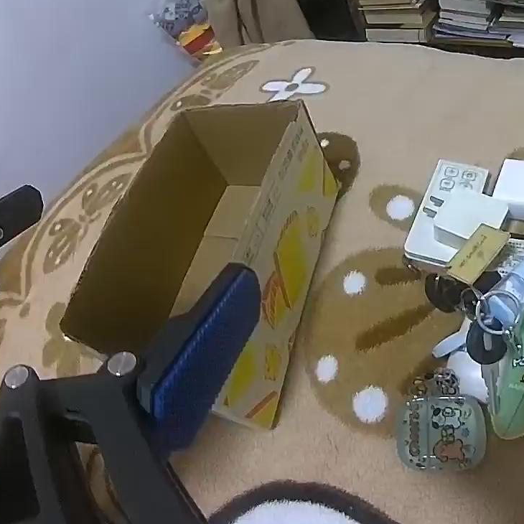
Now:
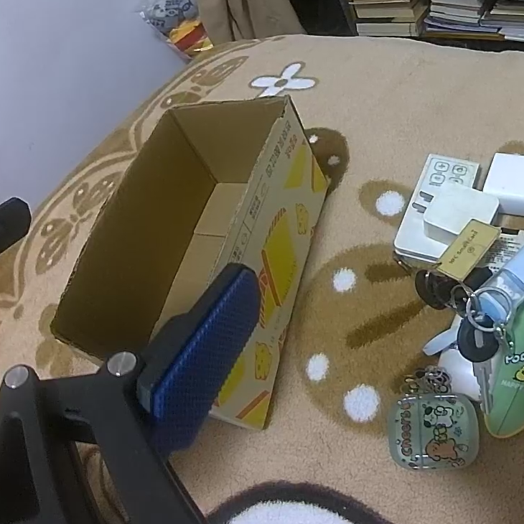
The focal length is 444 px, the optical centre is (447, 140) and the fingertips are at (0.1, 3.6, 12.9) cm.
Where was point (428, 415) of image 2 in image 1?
[436, 416]
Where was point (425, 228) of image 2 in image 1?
[435, 232]
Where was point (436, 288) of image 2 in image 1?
[446, 291]
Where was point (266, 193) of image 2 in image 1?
[279, 196]
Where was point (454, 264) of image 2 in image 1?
[463, 268]
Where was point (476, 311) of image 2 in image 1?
[485, 314]
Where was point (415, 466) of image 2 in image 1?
[422, 466]
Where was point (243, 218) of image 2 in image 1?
[256, 221]
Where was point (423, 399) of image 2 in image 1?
[431, 400]
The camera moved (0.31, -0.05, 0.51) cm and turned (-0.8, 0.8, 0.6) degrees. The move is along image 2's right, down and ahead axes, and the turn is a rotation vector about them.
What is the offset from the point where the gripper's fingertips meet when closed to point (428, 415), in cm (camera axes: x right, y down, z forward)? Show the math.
Same point in image 1: (436, 416)
Lens distortion: too large to triangulate
Estimated depth ≈ 23.4 cm
Right of the camera ≈ -1.2 cm
Down from the camera ≈ 16.8 cm
Offset = (right, down, depth) - fingertips = (-1.2, 16.8, 23.4) - (0.1, 3.6, 12.9) = (-1.3, 13.2, 10.5) cm
Between the fingers? no
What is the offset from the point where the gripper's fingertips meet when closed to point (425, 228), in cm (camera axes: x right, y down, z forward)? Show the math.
Same point in image 1: (435, 232)
Lens distortion: small
With the camera's turn undone = (435, 232) rotated by (0.8, -0.8, -0.6) degrees = (430, 226)
Shift in x = 430 - 425 = 5 px, too small to triangulate
Estimated depth ≈ 34.6 cm
Right of the camera = (x - centre x) · depth / focal length = (425 - 447) · 34.6 / 444 = -1.7 cm
Down from the camera = (y - centre y) · depth / focal length = (228 - 140) · 34.6 / 444 = 6.9 cm
Offset = (right, down, depth) - fingertips = (-1.7, 6.9, 34.6) - (0.1, 3.6, 12.9) = (-1.8, 3.3, 21.7) cm
Between the fingers? no
